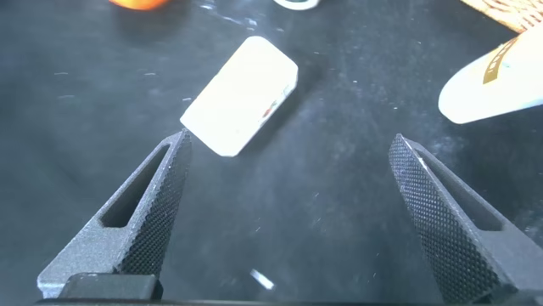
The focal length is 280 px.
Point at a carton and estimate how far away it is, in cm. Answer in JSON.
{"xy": [240, 96], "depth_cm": 19.1}
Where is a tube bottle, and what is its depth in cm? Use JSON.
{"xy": [491, 85], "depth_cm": 16.2}
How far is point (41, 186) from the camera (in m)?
0.25
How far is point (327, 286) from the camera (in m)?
0.22
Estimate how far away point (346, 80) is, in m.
0.22
